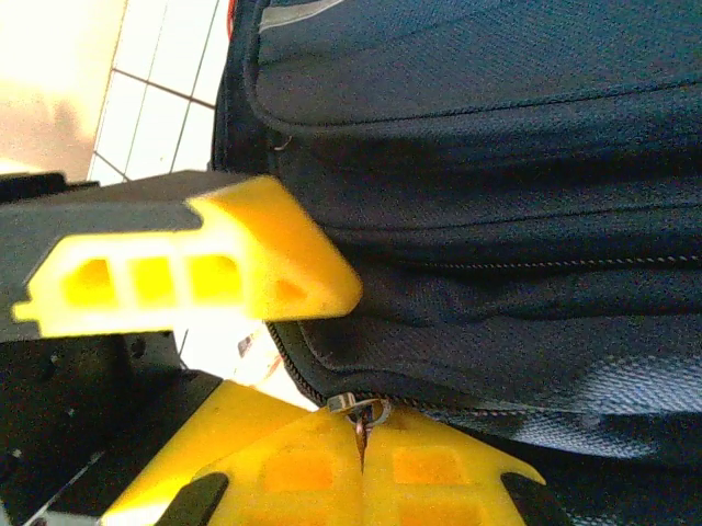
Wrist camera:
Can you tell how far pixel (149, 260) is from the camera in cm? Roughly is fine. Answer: 8
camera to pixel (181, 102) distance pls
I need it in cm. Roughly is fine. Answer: 39
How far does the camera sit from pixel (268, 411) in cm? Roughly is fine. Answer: 13
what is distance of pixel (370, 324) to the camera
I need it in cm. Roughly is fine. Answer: 10
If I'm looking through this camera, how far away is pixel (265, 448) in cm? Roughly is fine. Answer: 7
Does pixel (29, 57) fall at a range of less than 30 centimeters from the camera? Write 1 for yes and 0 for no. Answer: 0
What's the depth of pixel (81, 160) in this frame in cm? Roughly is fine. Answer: 55
